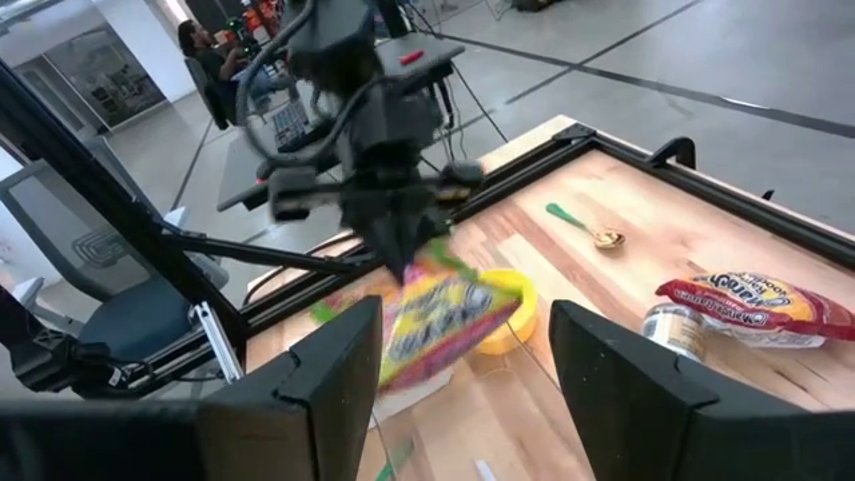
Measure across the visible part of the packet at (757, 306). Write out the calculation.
Actual span ≈ 6.9 cm
Edge pixels: (745, 344), (768, 277)
Span in pixels = sqrt((768 - 745)^2 + (344 - 277)^2) = 71 px
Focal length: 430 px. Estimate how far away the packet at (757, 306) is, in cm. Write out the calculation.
Depth = focal length * actual span / span in pixels = 430 * 6.9 / 71 = 41.8 cm
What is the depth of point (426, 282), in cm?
32.9
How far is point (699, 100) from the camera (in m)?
2.356
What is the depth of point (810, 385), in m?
0.392
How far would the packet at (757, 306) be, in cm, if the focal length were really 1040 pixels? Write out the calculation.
Depth = focal length * actual span / span in pixels = 1040 * 6.9 / 71 = 101.1 cm
